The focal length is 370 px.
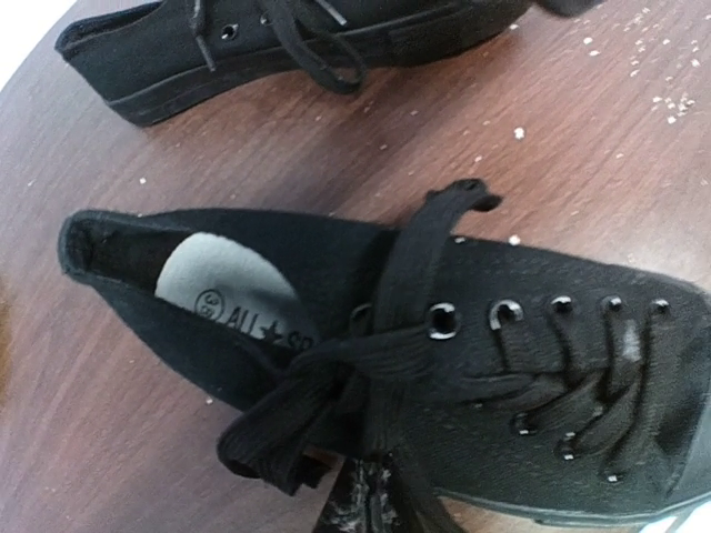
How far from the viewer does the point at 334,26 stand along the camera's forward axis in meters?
0.136

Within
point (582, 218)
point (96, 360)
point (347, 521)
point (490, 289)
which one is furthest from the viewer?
point (96, 360)

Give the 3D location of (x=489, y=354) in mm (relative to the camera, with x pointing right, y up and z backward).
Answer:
(30, -18, -85)

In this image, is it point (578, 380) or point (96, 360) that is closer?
point (578, 380)

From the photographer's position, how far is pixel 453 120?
0.152 m

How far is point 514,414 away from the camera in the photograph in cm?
9.1

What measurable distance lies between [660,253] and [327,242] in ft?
0.452

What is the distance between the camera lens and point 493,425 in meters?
0.092

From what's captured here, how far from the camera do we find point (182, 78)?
0.157 meters

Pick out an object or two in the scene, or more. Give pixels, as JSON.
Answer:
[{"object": "bunched black lace", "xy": [333, 389]}]

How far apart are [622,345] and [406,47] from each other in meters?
0.149

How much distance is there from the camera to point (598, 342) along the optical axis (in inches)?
3.27

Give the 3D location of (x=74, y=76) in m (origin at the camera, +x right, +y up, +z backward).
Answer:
(-0.262, 0.182, -0.233)

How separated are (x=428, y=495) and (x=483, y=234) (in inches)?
3.78

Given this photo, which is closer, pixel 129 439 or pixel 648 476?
pixel 648 476

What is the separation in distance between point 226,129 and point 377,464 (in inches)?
6.73

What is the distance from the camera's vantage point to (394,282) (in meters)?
0.073

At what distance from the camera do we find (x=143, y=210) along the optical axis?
0.176m
